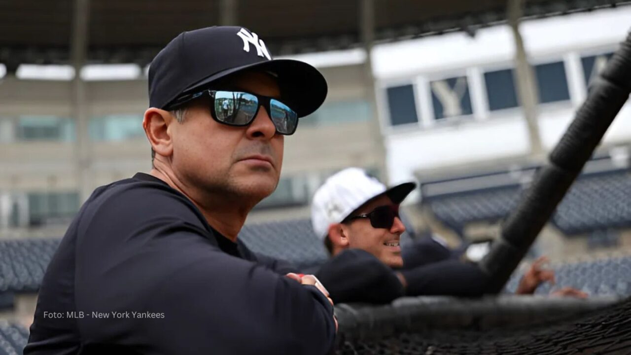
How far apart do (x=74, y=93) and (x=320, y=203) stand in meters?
13.9

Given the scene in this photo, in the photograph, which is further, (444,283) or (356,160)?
(356,160)

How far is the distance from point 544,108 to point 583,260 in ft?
12.5

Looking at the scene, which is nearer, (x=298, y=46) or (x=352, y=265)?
(x=352, y=265)

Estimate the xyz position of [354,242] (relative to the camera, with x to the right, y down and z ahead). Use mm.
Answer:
(136, 224, 2463)

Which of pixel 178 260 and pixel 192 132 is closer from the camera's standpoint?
pixel 178 260

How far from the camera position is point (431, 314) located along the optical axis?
288 centimetres

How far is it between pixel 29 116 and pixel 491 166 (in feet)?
32.2

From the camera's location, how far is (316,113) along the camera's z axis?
16.2 metres

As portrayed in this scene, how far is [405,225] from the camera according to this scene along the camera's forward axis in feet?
44.9

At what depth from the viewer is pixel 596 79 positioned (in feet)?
7.25

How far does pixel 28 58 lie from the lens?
1513cm

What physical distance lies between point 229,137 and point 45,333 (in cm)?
42

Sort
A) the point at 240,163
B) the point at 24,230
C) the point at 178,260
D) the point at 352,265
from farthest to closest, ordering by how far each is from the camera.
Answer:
the point at 24,230, the point at 352,265, the point at 240,163, the point at 178,260

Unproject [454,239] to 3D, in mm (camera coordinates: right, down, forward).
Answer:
(2832, 1268, 14469)

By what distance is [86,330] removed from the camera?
0.97m

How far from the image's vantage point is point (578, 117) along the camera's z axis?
7.52 ft

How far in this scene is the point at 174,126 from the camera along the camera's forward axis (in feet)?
4.00

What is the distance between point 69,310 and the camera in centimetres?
104

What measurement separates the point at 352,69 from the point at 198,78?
1515 cm

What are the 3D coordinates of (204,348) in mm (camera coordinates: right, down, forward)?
(-142, 219, 914)

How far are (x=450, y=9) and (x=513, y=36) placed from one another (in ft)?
4.90

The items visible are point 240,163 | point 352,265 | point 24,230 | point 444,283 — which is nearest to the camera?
point 240,163
